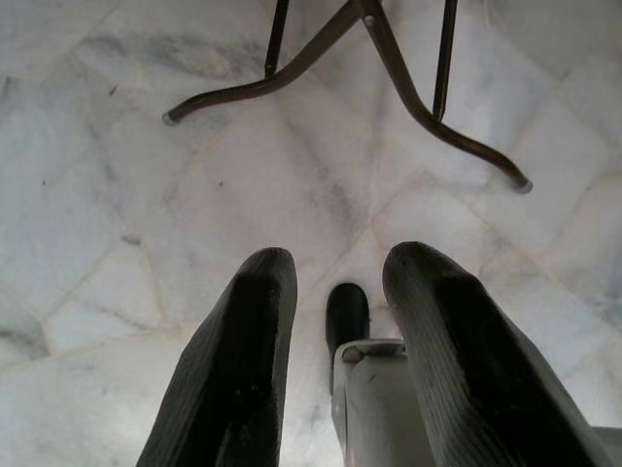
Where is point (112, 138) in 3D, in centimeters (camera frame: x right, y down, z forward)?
(-37.1, -17.3, 72.3)

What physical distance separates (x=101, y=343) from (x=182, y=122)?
415mm

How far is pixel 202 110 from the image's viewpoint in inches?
28.54

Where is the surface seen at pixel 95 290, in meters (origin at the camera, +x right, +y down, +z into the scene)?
(-0.378, 0.102, 0.682)

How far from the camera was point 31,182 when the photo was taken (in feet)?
2.348

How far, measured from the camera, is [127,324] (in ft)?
2.204

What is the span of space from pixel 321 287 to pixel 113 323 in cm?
36.2

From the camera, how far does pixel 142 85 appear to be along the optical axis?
0.737 m

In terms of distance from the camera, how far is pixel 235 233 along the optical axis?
0.692m

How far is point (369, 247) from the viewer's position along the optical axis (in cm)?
68.3

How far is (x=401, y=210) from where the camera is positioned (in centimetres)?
69.1

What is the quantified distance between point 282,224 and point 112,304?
0.325m

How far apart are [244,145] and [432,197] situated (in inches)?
13.80

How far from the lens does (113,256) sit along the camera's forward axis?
0.690 meters

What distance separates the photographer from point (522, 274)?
67.2cm

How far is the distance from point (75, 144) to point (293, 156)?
0.407m

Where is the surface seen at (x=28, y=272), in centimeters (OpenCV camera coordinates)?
(-50.2, 7.2, 68.9)

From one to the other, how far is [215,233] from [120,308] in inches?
8.16
